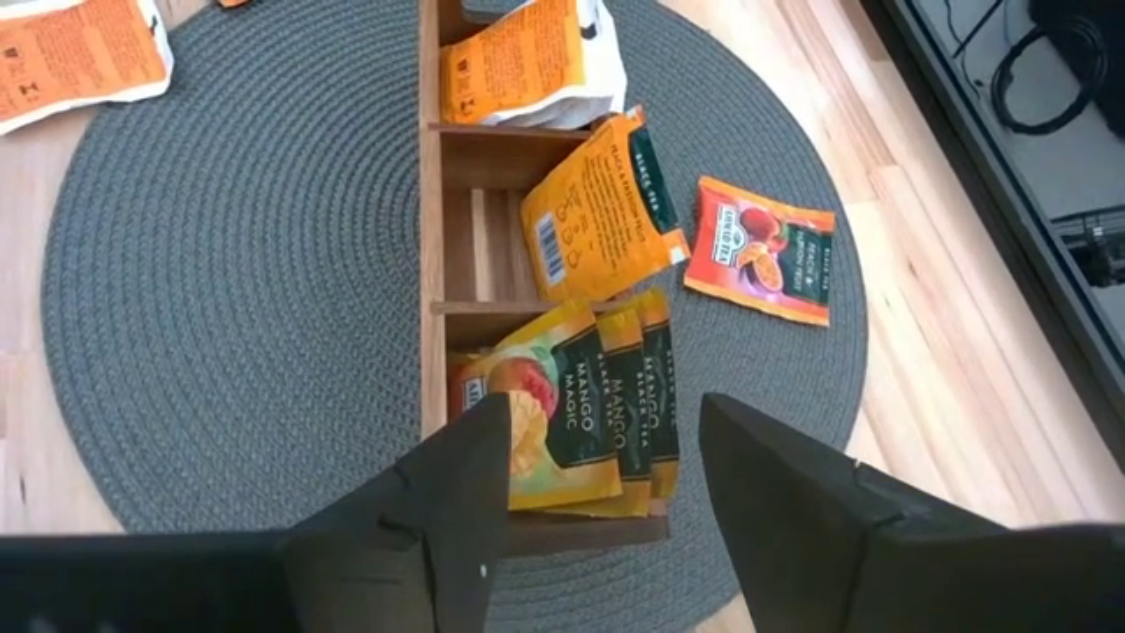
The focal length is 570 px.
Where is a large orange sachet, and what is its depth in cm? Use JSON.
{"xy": [760, 264], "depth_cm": 28.3}
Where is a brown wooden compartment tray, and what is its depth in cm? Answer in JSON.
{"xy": [482, 164], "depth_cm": 24.5}
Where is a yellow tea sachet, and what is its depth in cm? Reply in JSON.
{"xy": [603, 234], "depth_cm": 21.7}
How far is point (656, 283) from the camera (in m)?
0.273
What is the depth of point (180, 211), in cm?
24.1
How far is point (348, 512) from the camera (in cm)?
6.1
